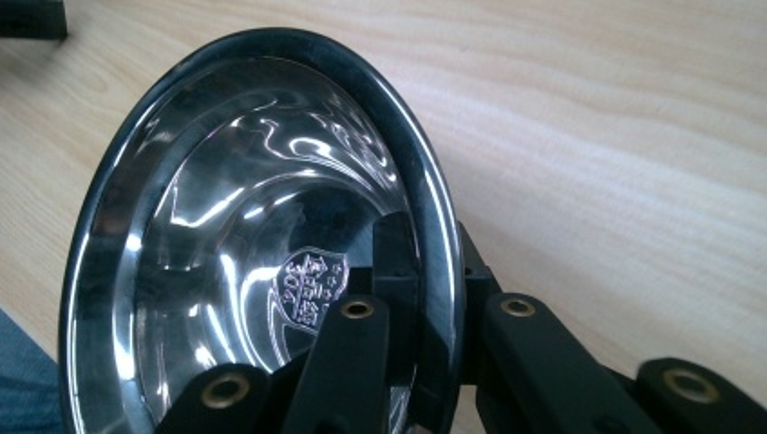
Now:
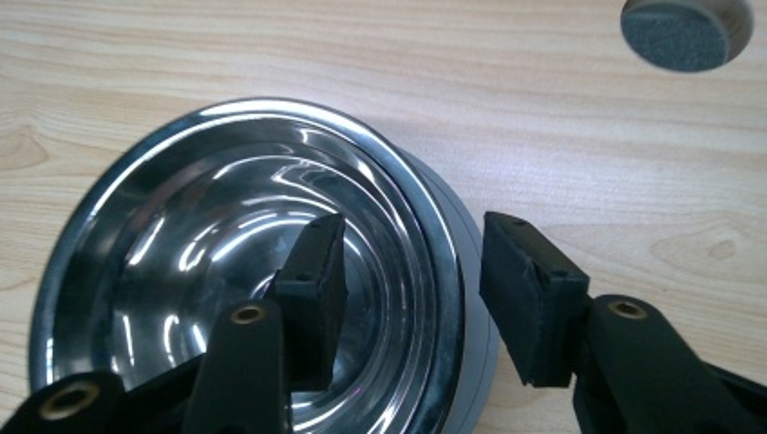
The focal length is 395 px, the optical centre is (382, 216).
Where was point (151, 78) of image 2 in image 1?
out of view
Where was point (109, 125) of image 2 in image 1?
out of view
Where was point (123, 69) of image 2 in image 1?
out of view
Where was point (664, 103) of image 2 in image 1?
out of view
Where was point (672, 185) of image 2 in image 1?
out of view
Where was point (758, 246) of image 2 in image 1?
out of view
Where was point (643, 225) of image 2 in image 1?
out of view
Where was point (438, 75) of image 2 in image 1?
out of view
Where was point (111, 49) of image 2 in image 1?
out of view
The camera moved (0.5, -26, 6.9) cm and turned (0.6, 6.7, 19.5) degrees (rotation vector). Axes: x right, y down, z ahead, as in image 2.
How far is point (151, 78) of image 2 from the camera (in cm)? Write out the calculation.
Same point in image 1: out of view, so can't triangulate
Estimated depth ≈ 21.7 cm
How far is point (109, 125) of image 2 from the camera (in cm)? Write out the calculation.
Same point in image 1: out of view, so can't triangulate
Estimated depth ≈ 21.3 cm
